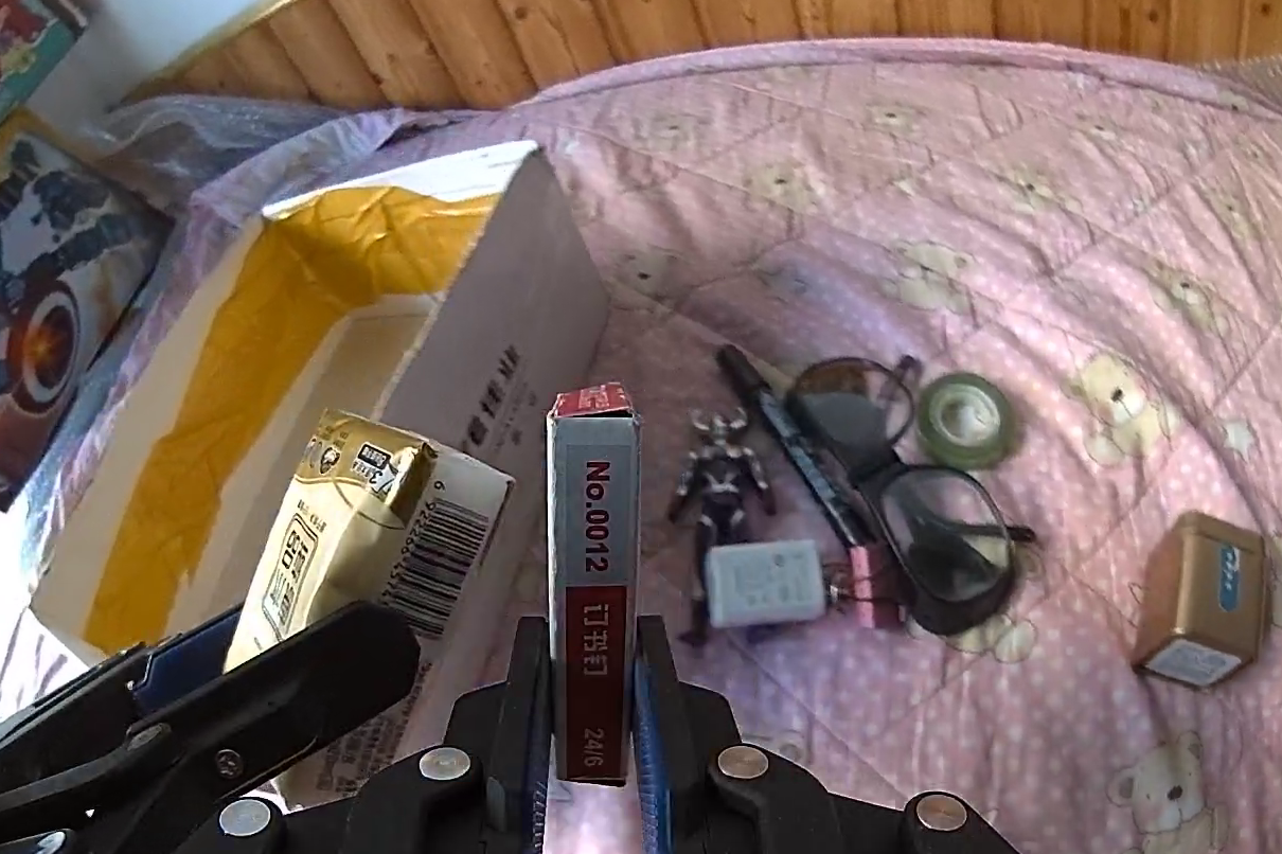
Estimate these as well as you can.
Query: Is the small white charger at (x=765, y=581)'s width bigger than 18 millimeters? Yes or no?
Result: Yes.
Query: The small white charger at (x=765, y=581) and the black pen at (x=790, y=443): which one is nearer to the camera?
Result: small white charger
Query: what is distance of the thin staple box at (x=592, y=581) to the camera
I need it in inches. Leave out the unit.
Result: 4.1
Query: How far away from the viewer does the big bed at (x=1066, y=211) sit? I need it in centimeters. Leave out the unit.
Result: 30.6
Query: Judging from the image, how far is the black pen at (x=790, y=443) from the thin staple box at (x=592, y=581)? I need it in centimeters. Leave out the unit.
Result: 20.6
